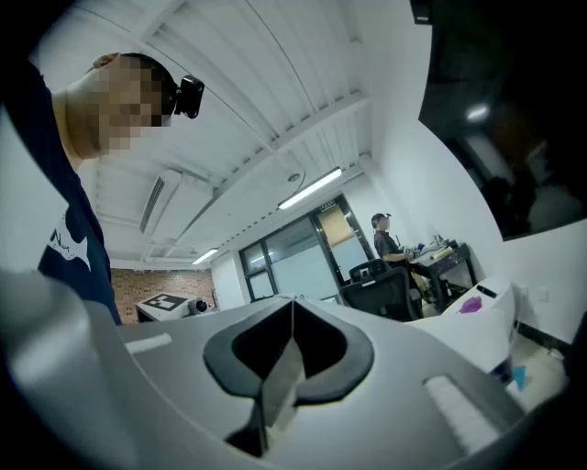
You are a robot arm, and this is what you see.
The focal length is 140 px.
How far does pixel (394, 262) lie from the point of view of this shot, in m? -> 1.29
How far does pixel (322, 162) lie from the point of view of this shot, in m? -> 2.40
How far does pixel (292, 154) lie from the point of view of this shot, in m? -> 2.02
How far does pixel (350, 288) lie from the point of view of this shot, in m? -> 0.95
How far does pixel (260, 282) lie from the point of view of this shot, in m? -> 3.78
How far does pixel (265, 132) lie from the point of view of this shot, in m? -> 1.54
